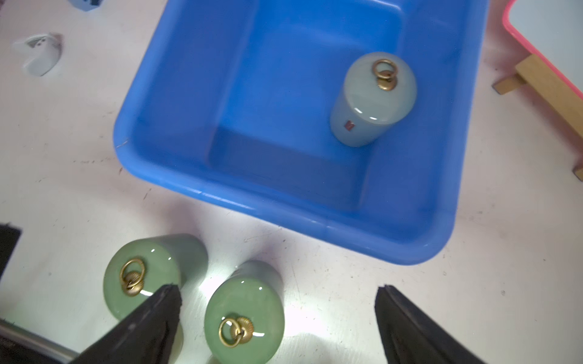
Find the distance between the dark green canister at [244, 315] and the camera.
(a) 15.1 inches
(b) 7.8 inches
b
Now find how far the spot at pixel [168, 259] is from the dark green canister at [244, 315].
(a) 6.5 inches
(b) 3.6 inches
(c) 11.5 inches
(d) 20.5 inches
b
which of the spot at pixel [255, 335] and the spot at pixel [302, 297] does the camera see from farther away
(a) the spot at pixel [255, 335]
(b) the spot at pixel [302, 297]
b
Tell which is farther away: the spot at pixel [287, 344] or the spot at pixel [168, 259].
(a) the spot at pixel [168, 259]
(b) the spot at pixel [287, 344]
b
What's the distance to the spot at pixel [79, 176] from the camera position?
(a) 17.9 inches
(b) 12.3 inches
b
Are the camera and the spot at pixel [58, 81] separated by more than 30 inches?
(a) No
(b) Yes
a
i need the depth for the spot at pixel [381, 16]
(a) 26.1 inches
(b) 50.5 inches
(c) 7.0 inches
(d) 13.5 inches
d
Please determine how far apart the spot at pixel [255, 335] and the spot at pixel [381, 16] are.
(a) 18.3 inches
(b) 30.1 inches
a
